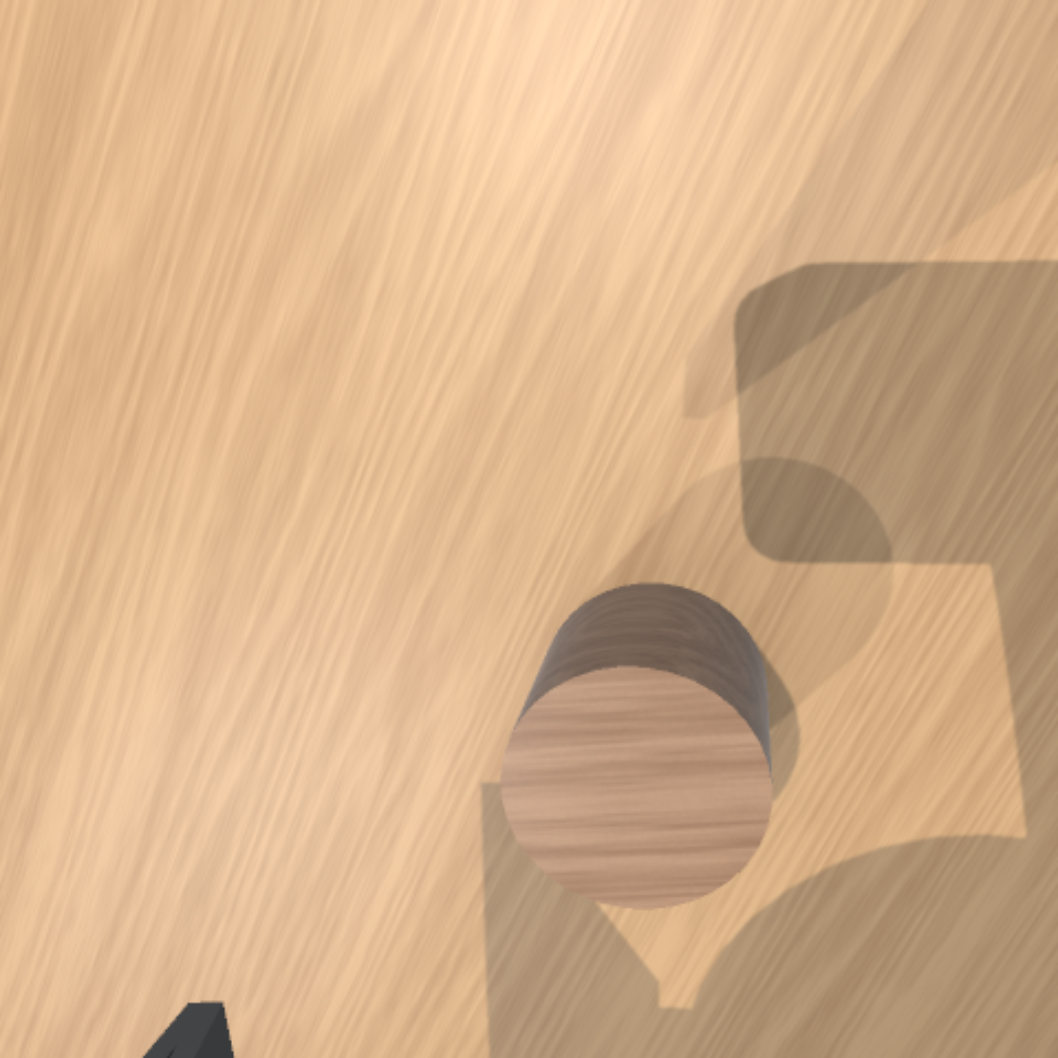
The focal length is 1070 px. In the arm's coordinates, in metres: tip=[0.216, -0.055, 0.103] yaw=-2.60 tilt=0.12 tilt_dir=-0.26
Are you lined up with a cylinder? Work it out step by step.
Cylinder: at (642, 750)
Spot straight below the gripper: (679, 800)
Offset right in the picture ~ -0.005 m
Offset up in the picture ~ 0.008 m
Picture right, in the arm's axes = (cos(yaw), sin(yaw)) = (cos(-2.60), sin(-2.60)) = (-0.857, -0.516)
Picture up, in the arm's axes = (-sin(yaw), cos(yaw)) = (0.516, -0.857)
Move = offset right * picture right + offset up * picture up = -0.005 * (-0.857, -0.516) + 0.008 * (0.516, -0.857) = (0.008, -0.004) m
Goal = tip + move = (0.216, -0.055) + (0.008, -0.004) = (0.224, -0.059) m
Distance to move = sqrt(0.008**2 + (-0.004)**2) = 0.009 m
Lined up (within 0.02 m)? 0.009 < 0.02, so yes
